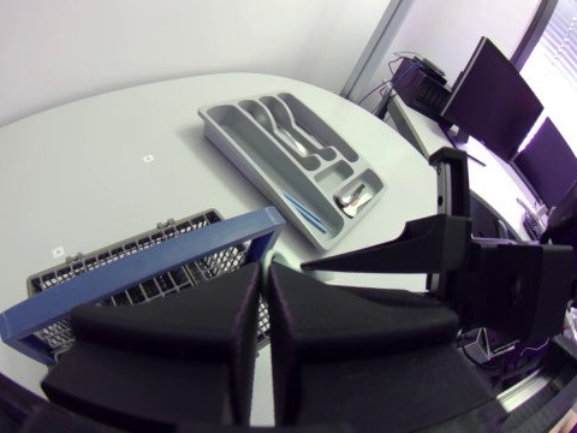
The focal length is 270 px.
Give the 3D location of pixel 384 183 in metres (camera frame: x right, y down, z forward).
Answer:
(0.223, -0.074, 0.603)

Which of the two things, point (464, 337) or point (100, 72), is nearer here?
point (464, 337)

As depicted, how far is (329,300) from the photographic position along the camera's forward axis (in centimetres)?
6.3

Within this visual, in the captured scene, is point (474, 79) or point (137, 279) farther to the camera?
point (474, 79)

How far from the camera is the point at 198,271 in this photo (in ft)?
0.777

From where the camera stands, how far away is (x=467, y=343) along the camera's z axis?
1.229 ft

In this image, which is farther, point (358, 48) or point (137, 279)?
point (358, 48)

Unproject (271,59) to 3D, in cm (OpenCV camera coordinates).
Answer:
(-5.1, -53.8, 82.6)

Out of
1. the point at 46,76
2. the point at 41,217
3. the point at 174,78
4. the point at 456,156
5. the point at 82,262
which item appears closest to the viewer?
the point at 456,156

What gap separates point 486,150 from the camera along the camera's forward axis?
1460 mm

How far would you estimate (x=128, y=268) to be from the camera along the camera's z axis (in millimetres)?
121

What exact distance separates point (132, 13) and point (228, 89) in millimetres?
334

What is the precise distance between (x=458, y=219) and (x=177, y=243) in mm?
155

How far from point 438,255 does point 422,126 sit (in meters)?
1.201

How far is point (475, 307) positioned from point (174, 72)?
2.541ft

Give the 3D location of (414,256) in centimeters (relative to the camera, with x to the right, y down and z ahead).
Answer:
(6.5, 2.1, 12.9)

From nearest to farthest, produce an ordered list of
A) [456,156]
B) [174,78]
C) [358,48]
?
[456,156] → [174,78] → [358,48]

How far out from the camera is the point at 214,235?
0.157 meters

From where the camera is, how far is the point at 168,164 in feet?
1.462

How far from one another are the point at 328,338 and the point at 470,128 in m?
1.420

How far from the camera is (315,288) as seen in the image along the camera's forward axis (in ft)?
0.243

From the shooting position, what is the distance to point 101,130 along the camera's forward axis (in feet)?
1.392

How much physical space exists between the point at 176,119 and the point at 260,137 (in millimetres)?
191
